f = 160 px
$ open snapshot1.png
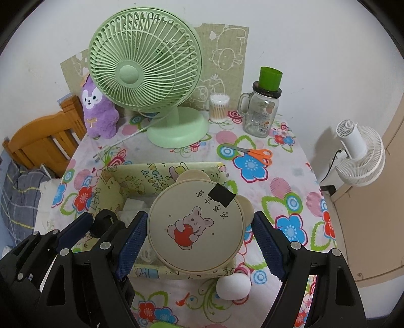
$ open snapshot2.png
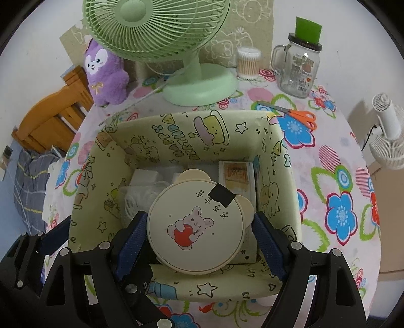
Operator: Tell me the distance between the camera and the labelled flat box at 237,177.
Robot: 18.0cm, roughly.
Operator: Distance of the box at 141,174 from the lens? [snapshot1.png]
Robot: The depth is 23.2cm.
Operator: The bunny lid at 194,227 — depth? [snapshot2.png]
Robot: 10.7cm or so.
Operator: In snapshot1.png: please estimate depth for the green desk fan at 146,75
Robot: Depth: 19.2cm.
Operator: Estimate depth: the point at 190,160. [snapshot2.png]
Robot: Close to 20.0cm.
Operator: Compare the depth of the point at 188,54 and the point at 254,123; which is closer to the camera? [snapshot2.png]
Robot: Should be the point at 254,123.
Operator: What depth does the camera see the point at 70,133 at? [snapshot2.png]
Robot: About 56.0cm from the camera.
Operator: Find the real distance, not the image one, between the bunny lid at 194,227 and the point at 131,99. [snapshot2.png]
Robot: Around 37.4cm, point to point.
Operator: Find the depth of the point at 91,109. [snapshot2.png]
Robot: I'd estimate 37.1cm.
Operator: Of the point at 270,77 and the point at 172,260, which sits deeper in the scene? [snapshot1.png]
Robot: That's the point at 270,77.
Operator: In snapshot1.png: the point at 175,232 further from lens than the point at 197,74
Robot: no
